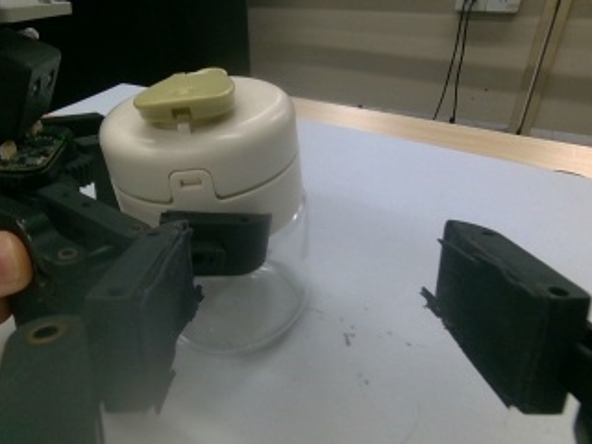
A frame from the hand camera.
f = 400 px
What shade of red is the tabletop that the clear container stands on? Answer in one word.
White.

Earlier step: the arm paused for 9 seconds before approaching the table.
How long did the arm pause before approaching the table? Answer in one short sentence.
The arm paused for 9 seconds.

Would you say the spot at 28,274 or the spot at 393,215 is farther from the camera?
spot at 393,215

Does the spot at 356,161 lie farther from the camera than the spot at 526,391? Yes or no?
Yes.

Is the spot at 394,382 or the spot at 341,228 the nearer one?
spot at 394,382

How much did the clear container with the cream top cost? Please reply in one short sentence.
I can't tell its price from the photo.

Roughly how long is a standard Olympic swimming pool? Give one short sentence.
An Olympic swimming pool is 50 metres long.

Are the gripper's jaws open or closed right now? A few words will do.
The jaws are open.

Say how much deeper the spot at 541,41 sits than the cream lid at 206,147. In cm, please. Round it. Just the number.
106

